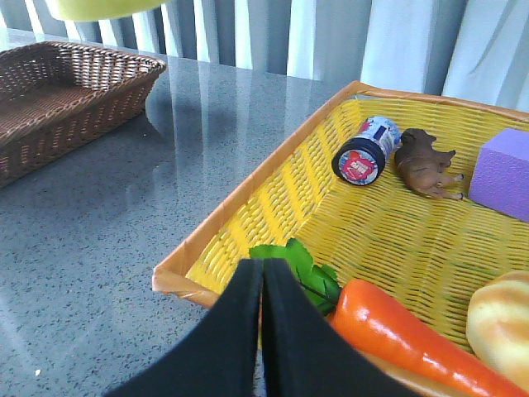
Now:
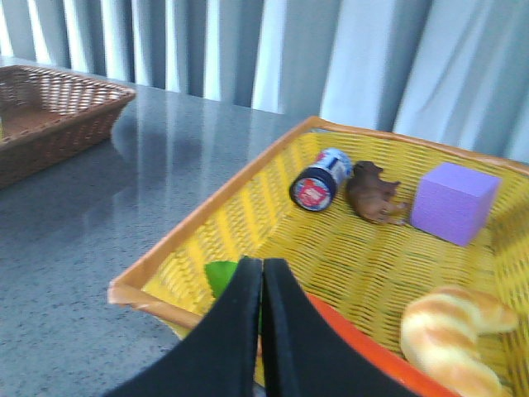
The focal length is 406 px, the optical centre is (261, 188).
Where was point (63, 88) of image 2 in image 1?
[93, 62]
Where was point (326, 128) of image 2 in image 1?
[370, 94]
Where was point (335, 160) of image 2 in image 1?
[382, 128]
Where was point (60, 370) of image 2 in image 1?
[109, 353]
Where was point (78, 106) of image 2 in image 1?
[110, 80]
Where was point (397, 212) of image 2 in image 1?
[453, 185]
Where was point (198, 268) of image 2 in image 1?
[242, 250]
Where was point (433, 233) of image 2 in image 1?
[493, 207]
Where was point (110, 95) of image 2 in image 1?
[140, 68]
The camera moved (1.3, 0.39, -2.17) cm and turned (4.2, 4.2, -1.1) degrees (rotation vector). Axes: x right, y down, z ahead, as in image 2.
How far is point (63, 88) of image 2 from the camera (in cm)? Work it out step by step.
In image 1: (93, 62)
Lens distortion: small
With the camera's turn undone = (93, 62) rotated by (-4.2, -4.2, 1.1) degrees = (63, 87)
Parallax in y = 87 - 88 = -1 px, too small to triangulate
Depth by eye: about 63.2 cm
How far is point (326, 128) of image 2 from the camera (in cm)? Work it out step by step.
In image 1: (370, 94)
Lens distortion: small
With the camera's turn undone = (370, 94) rotated by (-4.2, -4.2, 1.1) degrees = (339, 128)
Parallax in x = 339 - 326 = 13 px
Pixels from centre = 339 - 261 = 78 px
Depth = (focal length * move right - pixels from centre * move ahead) / parallax = (406 * 1.3 - 78 * (-2.17)) / 13 = (527.8 - (-169.26)) / 13 = 697.06 / 13 = 53.6 cm
